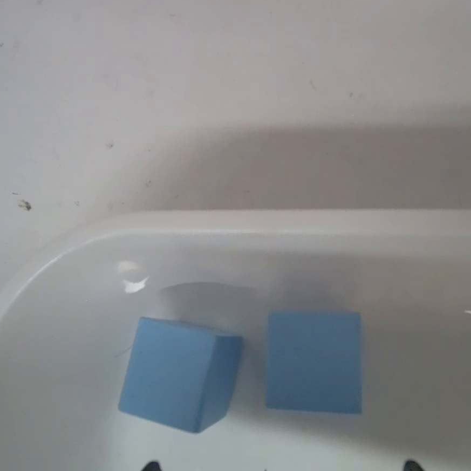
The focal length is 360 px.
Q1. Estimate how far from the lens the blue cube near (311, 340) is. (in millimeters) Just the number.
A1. 115

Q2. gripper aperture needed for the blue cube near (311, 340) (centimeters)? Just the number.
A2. 2.9

